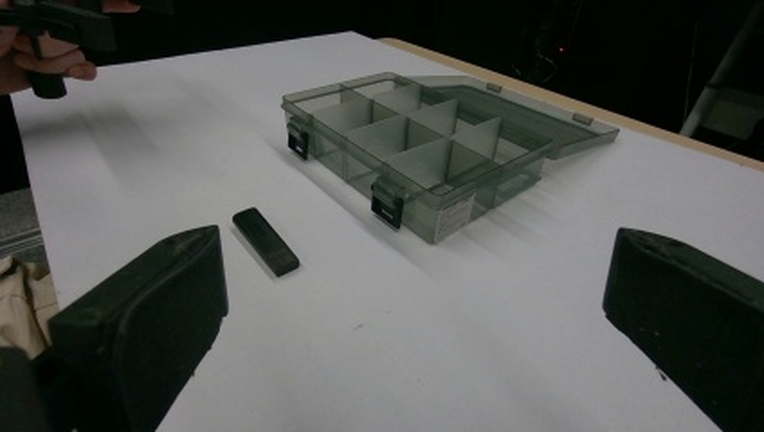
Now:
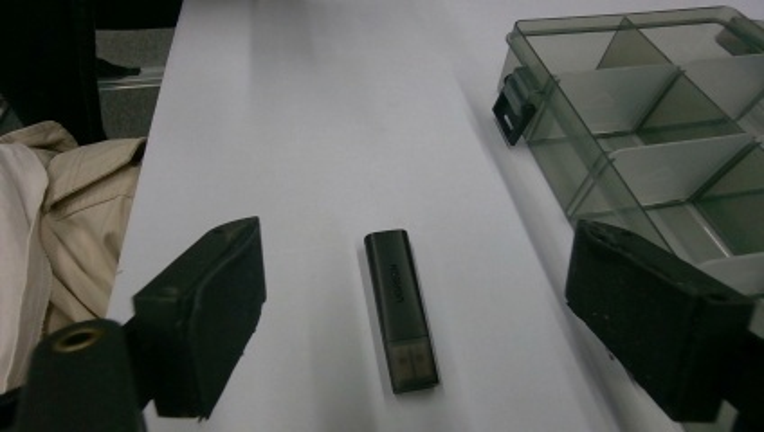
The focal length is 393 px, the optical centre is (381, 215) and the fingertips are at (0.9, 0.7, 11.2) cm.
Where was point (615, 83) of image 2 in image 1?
[344, 110]
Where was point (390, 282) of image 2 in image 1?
[254, 230]
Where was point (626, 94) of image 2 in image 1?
[352, 114]
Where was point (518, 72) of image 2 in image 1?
[292, 119]
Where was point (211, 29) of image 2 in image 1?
[59, 148]
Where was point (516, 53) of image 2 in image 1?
[289, 111]
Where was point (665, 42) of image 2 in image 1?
[367, 92]
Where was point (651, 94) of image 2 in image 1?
[364, 112]
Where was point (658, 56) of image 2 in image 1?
[362, 97]
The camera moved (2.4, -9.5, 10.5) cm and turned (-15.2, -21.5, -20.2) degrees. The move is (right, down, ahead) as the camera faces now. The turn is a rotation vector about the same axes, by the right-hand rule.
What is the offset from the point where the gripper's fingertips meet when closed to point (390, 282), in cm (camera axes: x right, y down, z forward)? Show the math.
Same point in image 1: (254, 230)
Lens distortion: small
Without the rotation = (254, 230) rotated by (15.2, 21.5, 20.2) degrees = (423, 108)
Disparity in y = 108 - 282 = -174 px
Pixels from centre = 108 - 215 = -107 px
Depth = (focal length · move down - pixels from centre · move ahead) / disparity = (393 · (-9.5) - (-107) · 10.5) / (-174) = (-3733.5 - (-1123.5)) / (-174) = -2610 / (-174) = 15.0 cm
Right of the camera = (x - centre x) · depth / focal length = (390 - 381) · 15.0 / 393 = 0.3 cm
Down from the camera = (y - centre y) · depth / focal length = (282 - 215) · 15.0 / 393 = 2.6 cm
Offset = (right, down, depth) - fingertips = (0.3, 2.6, 15.0) - (0.9, 0.7, 11.2) = (-0.6, 1.9, 3.8) cm
Between the fingers? no
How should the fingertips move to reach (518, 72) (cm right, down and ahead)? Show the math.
Same point in image 1: (292, 119)
Lens distortion: small
Without the rotation = (292, 119) rotated by (15.2, 21.5, 20.2) degrees = (501, -3)
Disparity in y = -3 - 72 = -75 px
Pixels from centre = -3 - 215 = -218 px
Depth = (focal length · move down - pixels from centre · move ahead) / disparity = (393 · (-9.5) - (-218) · 10.5) / (-75) = (-3733.5 - (-2289)) / (-75) = -1444.5 / (-75) = 19.3 cm
Right of the camera = (x - centre x) · depth / focal length = (518 - 381) · 19.3 / 393 = 6.7 cm
Down from the camera = (y - centre y) · depth / focal length = (72 - 215) · 19.3 / 393 = -7.0 cm
Offset = (right, down, depth) - fingertips = (6.7, -7.0, 19.3) - (0.9, 0.7, 11.2) = (5.8, -7.7, 8.1) cm
Between the fingers? no
